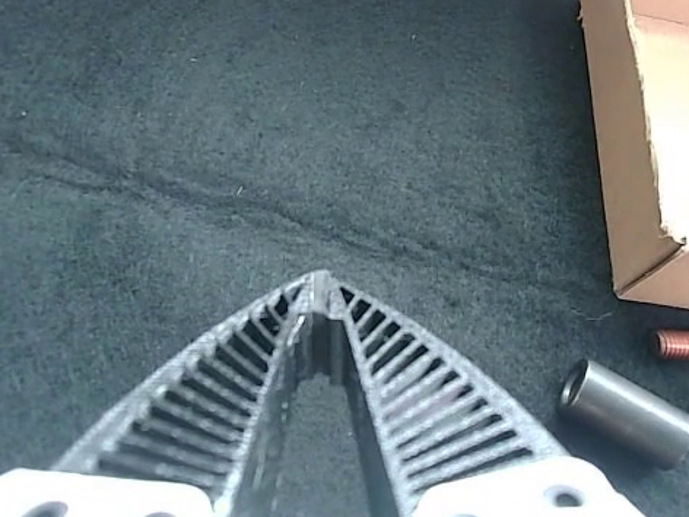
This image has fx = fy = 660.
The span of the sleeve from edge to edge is 1.6 centimeters.
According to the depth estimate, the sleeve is 16.6 centimeters from the camera.
